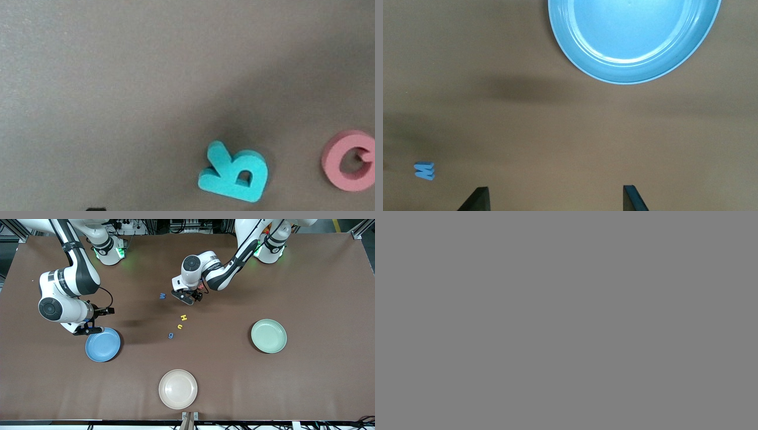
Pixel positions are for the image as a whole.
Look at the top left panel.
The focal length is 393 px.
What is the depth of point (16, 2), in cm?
18.4
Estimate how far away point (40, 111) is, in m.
0.195
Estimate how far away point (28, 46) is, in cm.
18.8
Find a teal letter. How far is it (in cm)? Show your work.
Position in the image: (235, 173)
Endpoints: (211, 165), (265, 181)
Span in the image = sqrt((265 - 211)**2 + (181 - 165)**2) = 56 px
Physical span ~ 3.0 cm
Distance from the camera = focal length * physical span / span in the image = 393 * 3.0 / 56 = 21.1 cm
